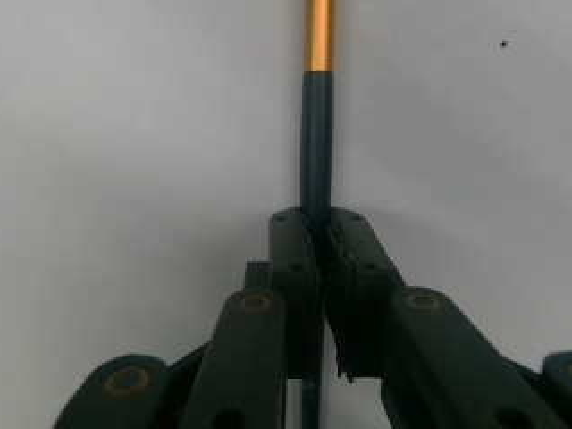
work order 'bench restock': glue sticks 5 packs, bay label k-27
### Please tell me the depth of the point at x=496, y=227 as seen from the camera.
10.7 centimeters

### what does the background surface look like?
it's a plain, pale greyish-white surface.

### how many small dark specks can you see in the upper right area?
just one

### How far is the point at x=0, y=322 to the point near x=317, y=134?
10.7 centimeters

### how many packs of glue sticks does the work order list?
it lists 5 packs of glue sticks.

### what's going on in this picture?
a black robotic gripper is closed around a thin dark rod with a shiny gold-orange section at the top, against a plain pale background.

